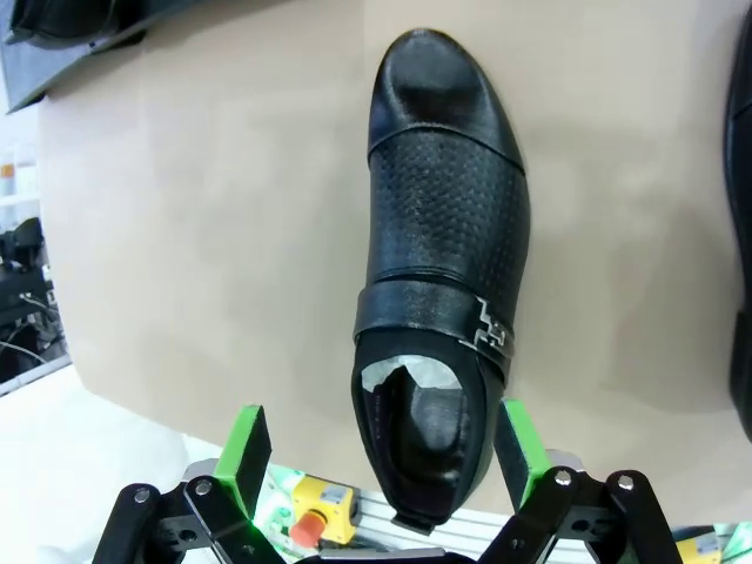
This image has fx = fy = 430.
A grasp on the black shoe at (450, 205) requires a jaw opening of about 7.9 centimeters.
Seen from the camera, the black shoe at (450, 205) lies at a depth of 19.7 centimeters.
